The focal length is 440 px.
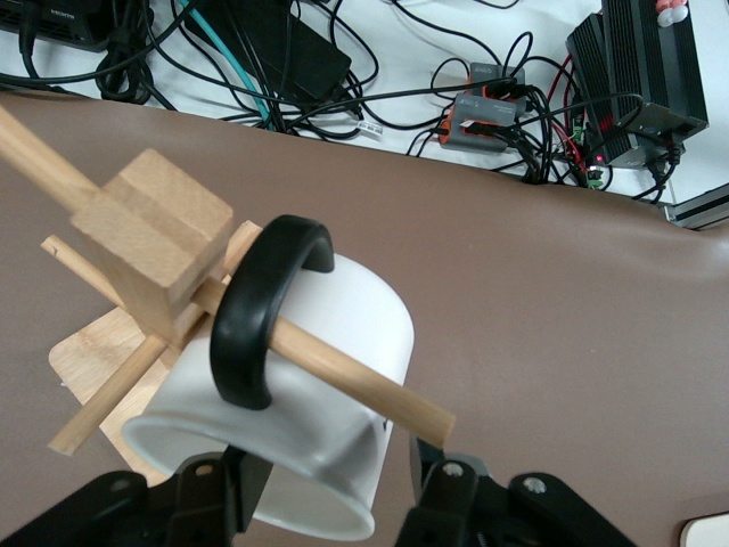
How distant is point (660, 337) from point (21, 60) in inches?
32.75

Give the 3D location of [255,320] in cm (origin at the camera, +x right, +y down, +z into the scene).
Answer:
(-2.7, 1.0, 10.5)

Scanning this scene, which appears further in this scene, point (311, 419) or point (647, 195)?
point (647, 195)

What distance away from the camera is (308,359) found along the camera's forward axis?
0.116m

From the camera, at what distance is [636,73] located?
1.995 ft

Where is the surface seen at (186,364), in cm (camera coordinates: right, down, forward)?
(-5.8, 2.8, 14.1)

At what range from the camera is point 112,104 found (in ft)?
1.454

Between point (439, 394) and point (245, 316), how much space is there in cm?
41.0

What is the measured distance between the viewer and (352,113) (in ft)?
1.805

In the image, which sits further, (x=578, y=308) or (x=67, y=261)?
(x=578, y=308)

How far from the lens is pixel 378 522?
0.425 m

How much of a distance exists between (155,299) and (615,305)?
63.7 centimetres

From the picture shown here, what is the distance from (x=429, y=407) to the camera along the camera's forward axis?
117mm

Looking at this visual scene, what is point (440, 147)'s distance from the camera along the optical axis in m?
0.593

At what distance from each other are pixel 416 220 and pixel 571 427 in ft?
1.025

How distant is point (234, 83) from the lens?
505 mm

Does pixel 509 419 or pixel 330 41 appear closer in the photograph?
pixel 509 419

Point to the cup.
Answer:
(308, 376)
